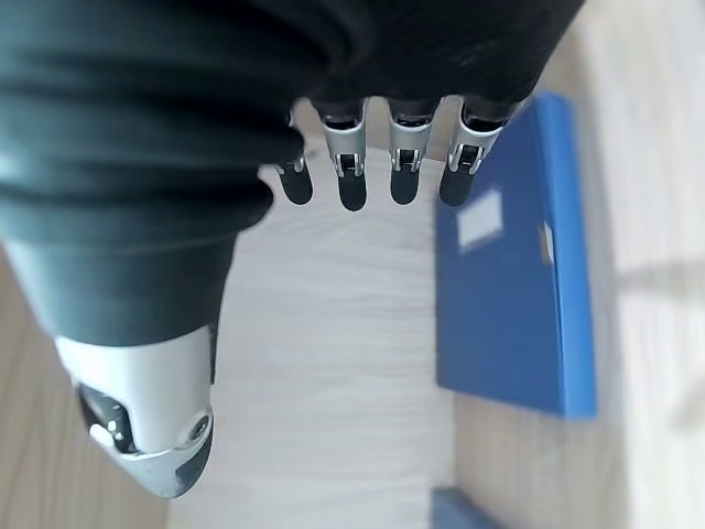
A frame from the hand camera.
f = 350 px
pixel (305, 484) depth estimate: 46.0 cm.
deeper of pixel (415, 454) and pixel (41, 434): Pixel (415, 454).
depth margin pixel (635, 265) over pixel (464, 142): 16.8 cm.
